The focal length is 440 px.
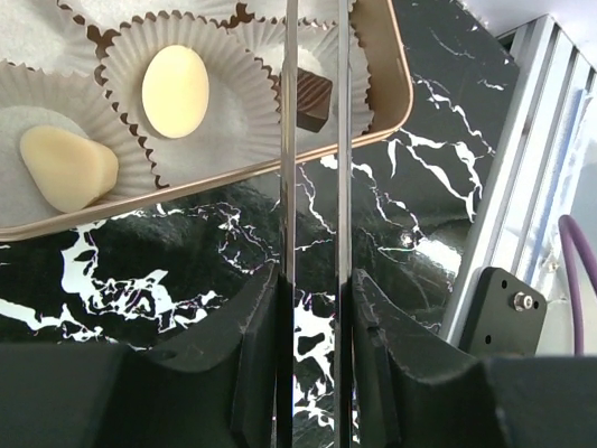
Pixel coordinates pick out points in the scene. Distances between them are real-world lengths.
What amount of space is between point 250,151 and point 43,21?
0.098 meters

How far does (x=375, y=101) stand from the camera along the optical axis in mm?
215

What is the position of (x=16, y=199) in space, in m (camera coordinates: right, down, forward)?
(-0.109, -0.009, 0.173)

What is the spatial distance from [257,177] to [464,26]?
0.636 feet

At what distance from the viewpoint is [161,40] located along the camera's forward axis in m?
0.182

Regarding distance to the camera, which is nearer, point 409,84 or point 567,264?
point 409,84

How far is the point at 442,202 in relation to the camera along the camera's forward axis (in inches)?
11.27

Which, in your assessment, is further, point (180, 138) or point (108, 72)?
point (180, 138)

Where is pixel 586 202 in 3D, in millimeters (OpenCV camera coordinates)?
(248, -19, 361)

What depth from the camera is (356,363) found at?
0.119 metres

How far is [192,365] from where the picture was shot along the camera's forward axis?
6.7 centimetres

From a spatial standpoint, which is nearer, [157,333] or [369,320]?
[369,320]

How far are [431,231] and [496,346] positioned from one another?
95 mm

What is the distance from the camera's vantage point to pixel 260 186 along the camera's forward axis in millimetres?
227

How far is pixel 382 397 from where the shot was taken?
0.079 meters

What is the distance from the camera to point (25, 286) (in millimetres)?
180

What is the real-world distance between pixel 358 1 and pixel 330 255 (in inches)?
5.16

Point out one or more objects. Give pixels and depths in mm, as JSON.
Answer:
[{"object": "dark square chocolate", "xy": [306, 100], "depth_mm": 220}]
